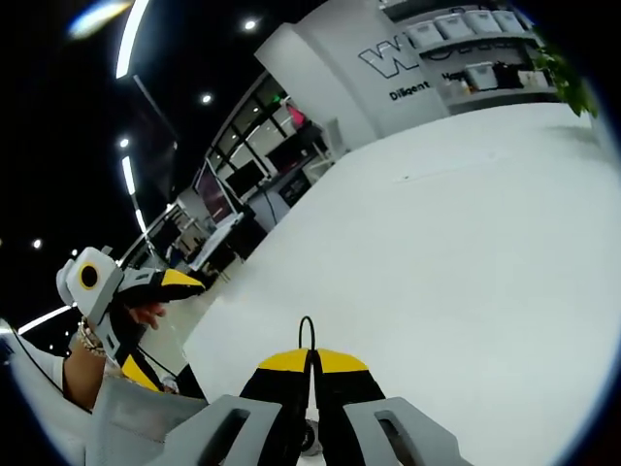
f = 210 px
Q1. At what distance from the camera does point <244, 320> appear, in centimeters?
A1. It's about 37.7 centimeters away.

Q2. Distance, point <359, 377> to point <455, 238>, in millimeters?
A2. About 236 millimeters.

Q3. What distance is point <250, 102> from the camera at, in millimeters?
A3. Its depth is about 2979 millimeters.

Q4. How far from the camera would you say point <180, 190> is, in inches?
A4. It's about 179.5 inches away.

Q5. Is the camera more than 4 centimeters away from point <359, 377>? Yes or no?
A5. yes

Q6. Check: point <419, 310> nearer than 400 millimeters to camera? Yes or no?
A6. yes

